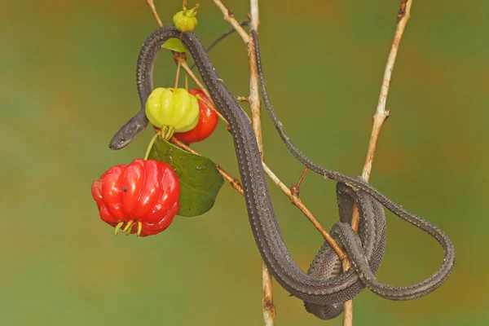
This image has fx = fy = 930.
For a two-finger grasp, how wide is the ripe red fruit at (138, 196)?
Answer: 2.6 centimeters, roughly.
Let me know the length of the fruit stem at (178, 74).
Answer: 1.0 centimeters.
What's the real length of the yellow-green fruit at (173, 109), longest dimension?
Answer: I'd put the yellow-green fruit at (173, 109) at 1.7 centimeters.
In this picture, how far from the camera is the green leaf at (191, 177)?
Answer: Looks like 29.5 centimeters.
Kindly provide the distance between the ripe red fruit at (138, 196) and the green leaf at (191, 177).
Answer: ~2.5 centimeters
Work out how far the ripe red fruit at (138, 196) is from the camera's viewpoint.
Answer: That's 27.6 centimeters.
